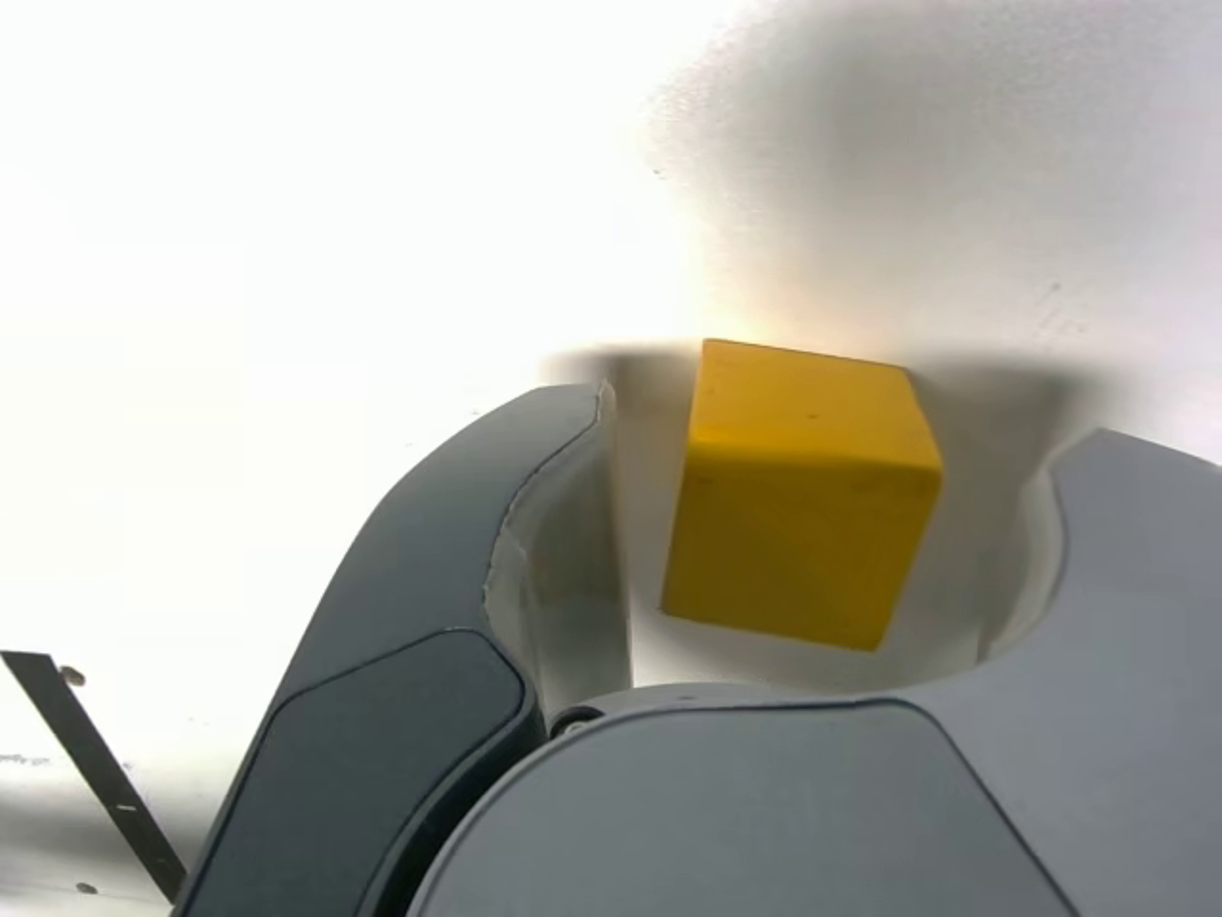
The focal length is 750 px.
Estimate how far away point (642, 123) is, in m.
0.132
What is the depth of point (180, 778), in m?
0.267
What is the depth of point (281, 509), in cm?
19.3
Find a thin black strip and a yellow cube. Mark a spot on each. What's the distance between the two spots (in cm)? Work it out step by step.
Thin black strip: at (35, 673), depth ≈ 24.8 cm
Yellow cube: at (812, 467), depth ≈ 11.3 cm
Difference across the image ≈ 23.4 cm
Depth difference = 24.8 − 11.3 = 13.5 cm
Distance = √(difference across the image² + depth difference²) = √(23.4² + 13.5²) = 27.0 cm
